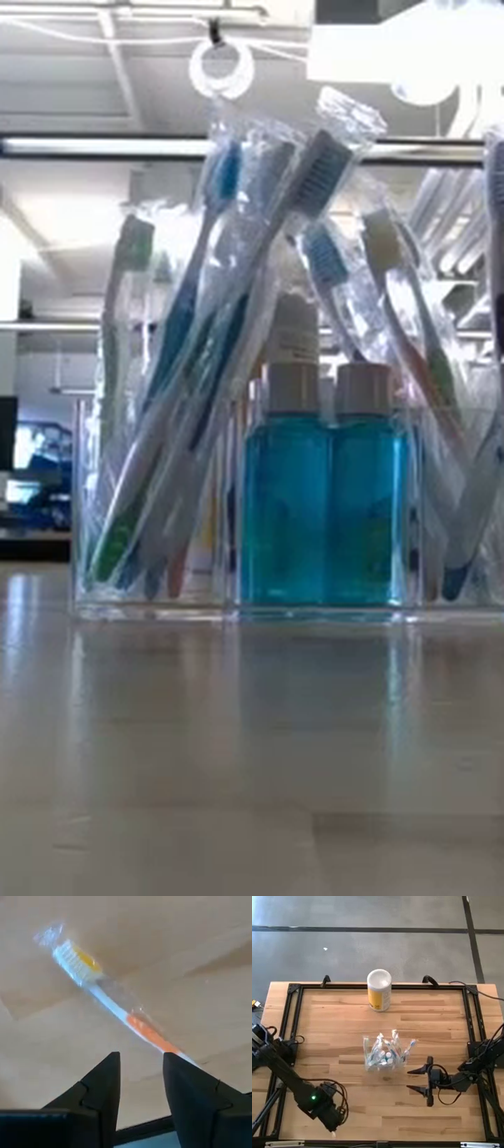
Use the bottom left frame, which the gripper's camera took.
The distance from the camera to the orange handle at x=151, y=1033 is 182 millimeters.
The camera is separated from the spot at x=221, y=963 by 162 millimeters.
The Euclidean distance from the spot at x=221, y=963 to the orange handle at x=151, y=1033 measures 72 millimeters.
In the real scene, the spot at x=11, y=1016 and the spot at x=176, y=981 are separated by 131 millimeters, point to point.
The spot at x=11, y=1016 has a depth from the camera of 177 millimeters.
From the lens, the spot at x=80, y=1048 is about 190 millimeters away.
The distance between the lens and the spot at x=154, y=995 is 171 millimeters.
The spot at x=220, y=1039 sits 188 millimeters from the camera.
